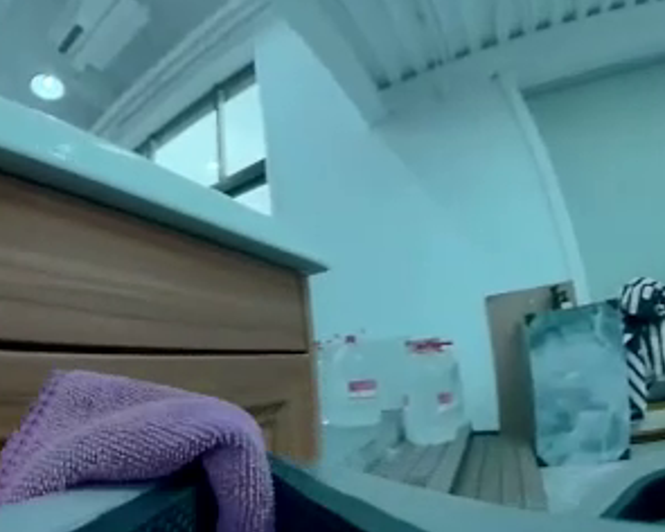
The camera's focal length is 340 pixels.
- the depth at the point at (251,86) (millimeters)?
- The depth is 4368 mm.
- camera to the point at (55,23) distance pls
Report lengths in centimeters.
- The camera is 340.5 cm from the point at (55,23).
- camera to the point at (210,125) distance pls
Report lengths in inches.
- I'd say 181.1 in.
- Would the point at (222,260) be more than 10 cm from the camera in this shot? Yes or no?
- Yes
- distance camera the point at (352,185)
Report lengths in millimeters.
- Somewhere near 3071 mm.
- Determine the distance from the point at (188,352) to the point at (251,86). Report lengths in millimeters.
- That's roughly 4988 mm.
